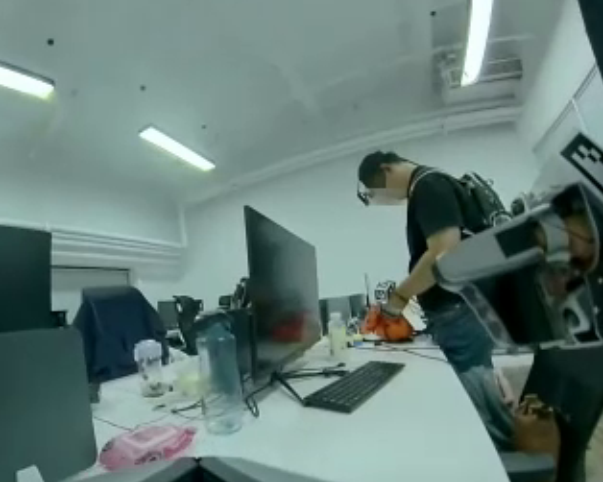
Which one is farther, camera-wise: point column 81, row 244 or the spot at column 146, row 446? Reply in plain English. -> Point column 81, row 244 is further away.
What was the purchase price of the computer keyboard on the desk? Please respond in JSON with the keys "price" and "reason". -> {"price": null, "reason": "The purchase price of the keyboard cannot be determined from the photo."}
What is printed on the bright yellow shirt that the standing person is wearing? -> The standing person's shirt is black, not bright yellow.
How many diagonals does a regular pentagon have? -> A regular pentagon has five diagonals.
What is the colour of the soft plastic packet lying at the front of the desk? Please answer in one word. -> Pink
